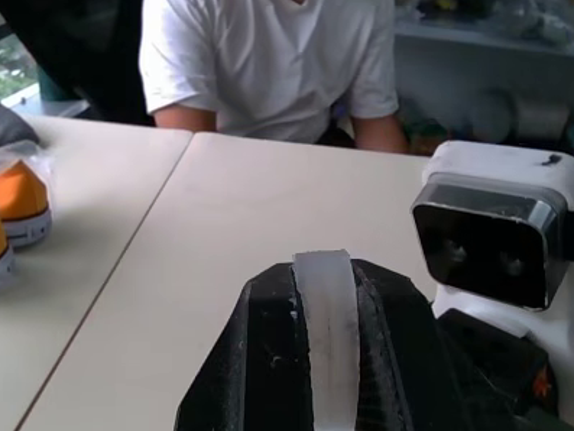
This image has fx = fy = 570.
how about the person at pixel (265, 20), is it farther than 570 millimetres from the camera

yes

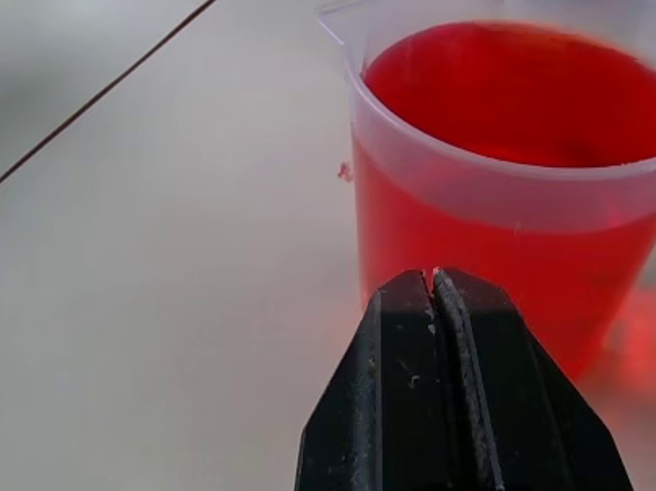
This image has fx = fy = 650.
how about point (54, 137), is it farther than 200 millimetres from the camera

yes

